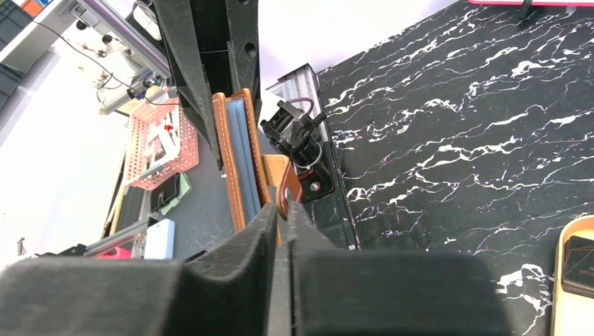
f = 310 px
> So how far is the spot at pixel (487, 238) from the spot at pixel (393, 86)?
A. 128.6cm
B. 35.6cm
C. 67.6cm
D. 18.7cm
B
> The spot at pixel (63, 196) is how far from the camera?
A. 395.9cm
B. 752.6cm
C. 208.2cm
C
> Say the depth of the spot at pixel (495, 132).
A. 12.3cm
B. 48.7cm
C. 24.5cm
B
> What's the distance to the spot at pixel (356, 143) from the camera position?
A. 28.3cm
B. 61.7cm
C. 134.3cm
D. 13.0cm
B
> Please identify which of the spot at pixel (76, 119) and the spot at pixel (487, 238) is nearest the camera.
A. the spot at pixel (76, 119)
B. the spot at pixel (487, 238)
B
> is the spot at pixel (393, 86) more distant from the lens than the spot at pixel (225, 22)
A. No
B. Yes
B
> Say how far the spot at pixel (356, 143) is from the spot at pixel (225, 22).
A. 43.4cm
B. 122.5cm
C. 205.8cm
D. 73.0cm
A
> What's the spatial distance between the spot at pixel (495, 132) and the spot at pixel (76, 119)?
A. 280.7cm
B. 532.4cm
A
